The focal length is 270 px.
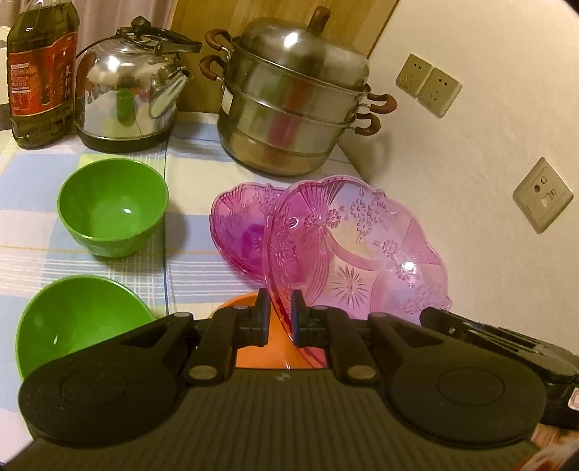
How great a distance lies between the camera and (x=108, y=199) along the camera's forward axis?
0.34 m

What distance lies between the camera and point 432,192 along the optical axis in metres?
0.49

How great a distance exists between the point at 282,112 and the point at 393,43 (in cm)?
41.6

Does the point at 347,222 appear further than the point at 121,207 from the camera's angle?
No

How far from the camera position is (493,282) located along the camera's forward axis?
0.36 metres

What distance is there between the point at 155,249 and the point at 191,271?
6.2cm

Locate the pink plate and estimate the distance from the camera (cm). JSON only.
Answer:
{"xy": [356, 246], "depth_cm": 24.1}

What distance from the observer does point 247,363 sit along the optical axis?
27.1 centimetres

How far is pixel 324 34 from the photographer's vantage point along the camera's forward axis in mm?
387

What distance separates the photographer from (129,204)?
0.35m

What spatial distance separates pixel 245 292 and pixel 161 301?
0.367 feet

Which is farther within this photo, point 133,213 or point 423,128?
point 423,128

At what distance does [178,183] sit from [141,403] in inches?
17.34

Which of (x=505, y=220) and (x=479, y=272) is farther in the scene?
(x=479, y=272)

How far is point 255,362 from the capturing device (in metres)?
0.27

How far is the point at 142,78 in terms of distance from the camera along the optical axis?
370 mm

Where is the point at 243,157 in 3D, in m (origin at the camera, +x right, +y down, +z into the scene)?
(-0.077, -0.141, 0.508)

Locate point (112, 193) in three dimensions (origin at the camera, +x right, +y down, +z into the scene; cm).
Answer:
(-25.1, -5.4, 34.0)
